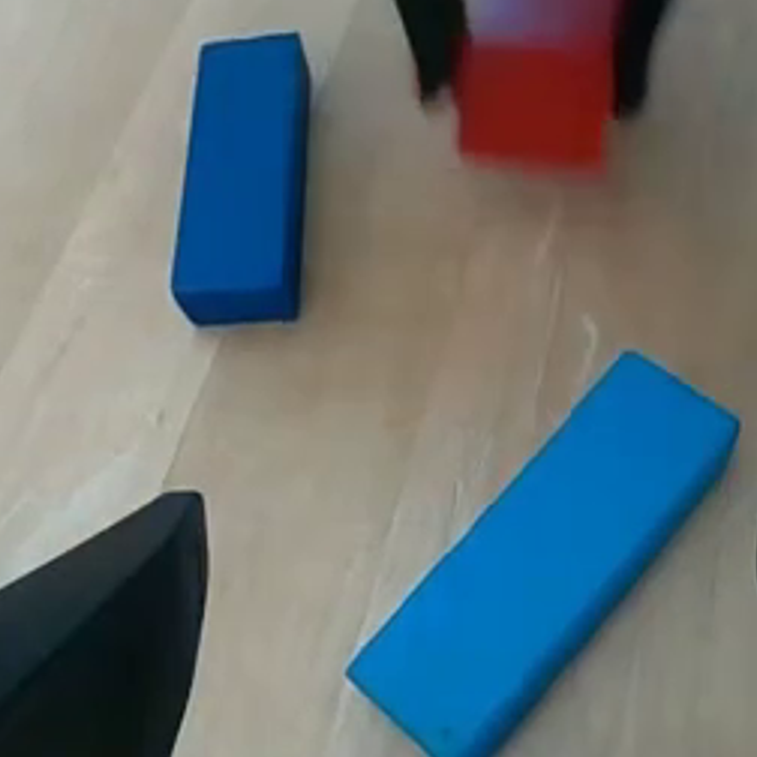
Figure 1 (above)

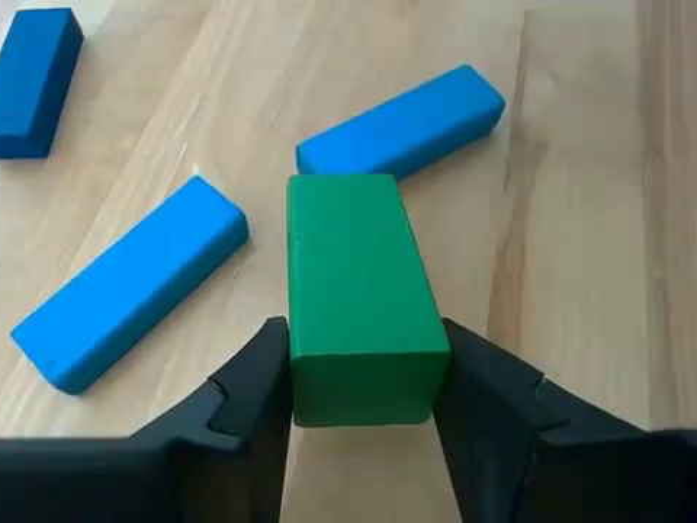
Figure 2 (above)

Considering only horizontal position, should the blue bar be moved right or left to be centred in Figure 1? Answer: left
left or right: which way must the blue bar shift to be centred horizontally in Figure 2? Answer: right
